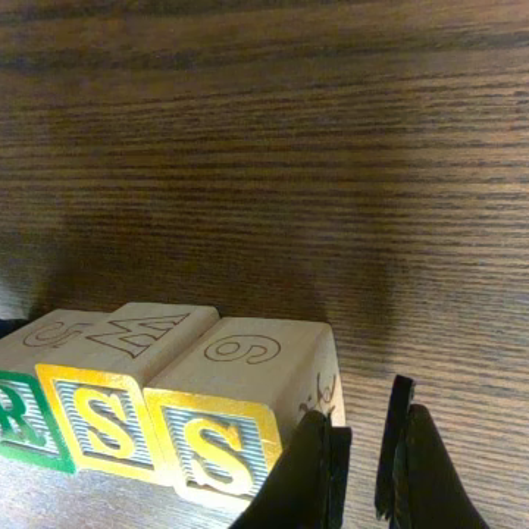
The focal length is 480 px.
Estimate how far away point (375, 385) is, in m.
0.115
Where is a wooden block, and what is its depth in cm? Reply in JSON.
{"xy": [97, 372], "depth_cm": 10.1}
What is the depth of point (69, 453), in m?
0.117
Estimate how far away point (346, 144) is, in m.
0.095
